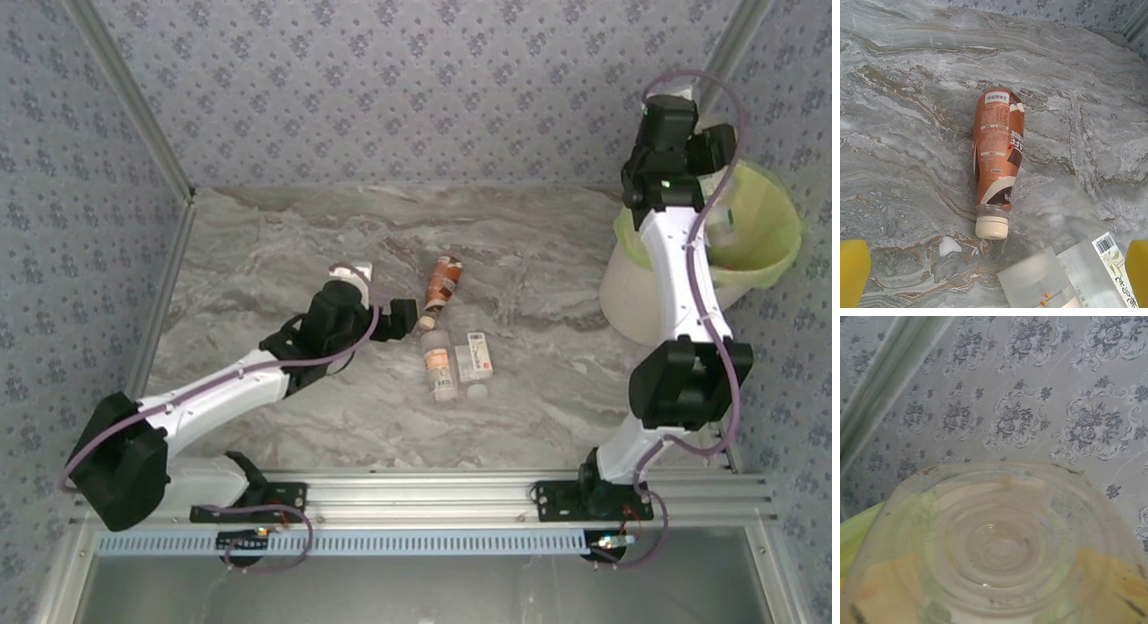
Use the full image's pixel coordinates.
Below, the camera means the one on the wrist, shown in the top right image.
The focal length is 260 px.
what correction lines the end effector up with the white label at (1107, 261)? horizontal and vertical Right by 106 millimeters, down by 123 millimeters.
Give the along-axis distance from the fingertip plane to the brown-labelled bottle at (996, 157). Roughly 170 millimeters.
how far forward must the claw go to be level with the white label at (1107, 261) Roughly 110 millimeters.
